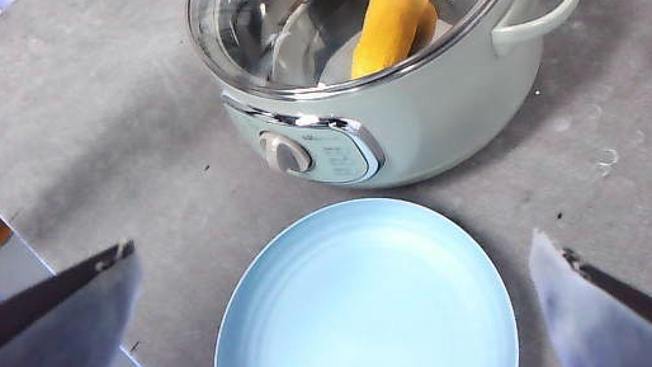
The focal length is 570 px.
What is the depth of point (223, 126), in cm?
54.0
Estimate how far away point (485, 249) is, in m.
0.391
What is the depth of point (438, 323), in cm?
37.0
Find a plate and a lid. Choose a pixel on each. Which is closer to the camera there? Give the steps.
Plate: at (374, 306), depth ≈ 39.2 cm
Lid: at (278, 42), depth ≈ 47.9 cm
Depths: 39.2 < 47.9
Closer to the camera: plate
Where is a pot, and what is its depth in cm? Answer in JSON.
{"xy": [400, 125], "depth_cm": 35.4}
